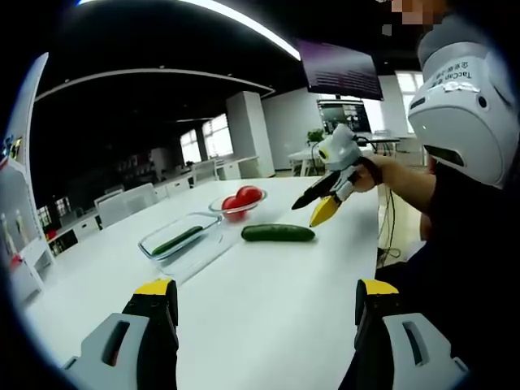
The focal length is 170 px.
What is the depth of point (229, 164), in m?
3.175
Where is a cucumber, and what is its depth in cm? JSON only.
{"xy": [271, 231], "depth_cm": 34.6}
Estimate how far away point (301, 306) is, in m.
0.182
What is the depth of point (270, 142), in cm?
506.1
